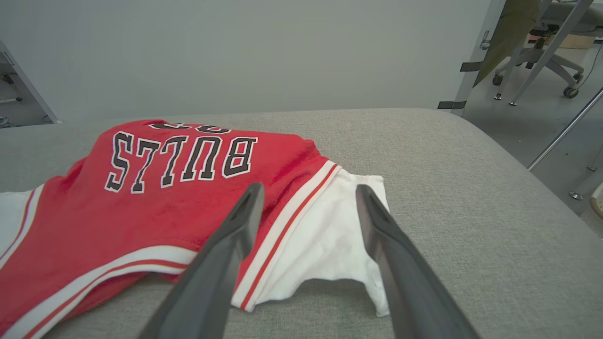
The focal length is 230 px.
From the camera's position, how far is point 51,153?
0.314 metres

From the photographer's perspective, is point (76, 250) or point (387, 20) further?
point (387, 20)

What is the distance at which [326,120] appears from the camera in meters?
0.375

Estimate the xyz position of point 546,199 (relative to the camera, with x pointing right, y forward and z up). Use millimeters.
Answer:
(266, 239, -33)

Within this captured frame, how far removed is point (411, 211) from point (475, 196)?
0.079 meters

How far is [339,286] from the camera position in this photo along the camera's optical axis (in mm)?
168

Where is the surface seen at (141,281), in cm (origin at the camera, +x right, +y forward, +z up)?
(-12.2, 17.3, -8.6)

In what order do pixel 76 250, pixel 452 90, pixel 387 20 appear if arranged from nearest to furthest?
pixel 76 250
pixel 387 20
pixel 452 90

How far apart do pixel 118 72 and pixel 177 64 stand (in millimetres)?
162

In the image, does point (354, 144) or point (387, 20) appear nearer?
point (354, 144)

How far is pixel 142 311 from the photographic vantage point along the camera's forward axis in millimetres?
157

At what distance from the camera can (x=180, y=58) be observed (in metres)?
0.554

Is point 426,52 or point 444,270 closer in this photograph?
point 444,270

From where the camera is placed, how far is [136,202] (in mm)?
203

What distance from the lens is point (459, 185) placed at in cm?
24.8

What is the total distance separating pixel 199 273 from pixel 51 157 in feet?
1.336

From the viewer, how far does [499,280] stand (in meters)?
0.170

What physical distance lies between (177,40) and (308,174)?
1.685 ft

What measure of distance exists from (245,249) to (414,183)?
0.722 ft

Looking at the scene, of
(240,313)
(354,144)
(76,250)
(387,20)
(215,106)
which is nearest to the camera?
(240,313)

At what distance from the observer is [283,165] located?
0.743 feet

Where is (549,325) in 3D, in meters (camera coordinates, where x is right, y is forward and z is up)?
(0.168, 0.145, -0.107)

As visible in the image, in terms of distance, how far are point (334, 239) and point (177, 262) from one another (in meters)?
0.115
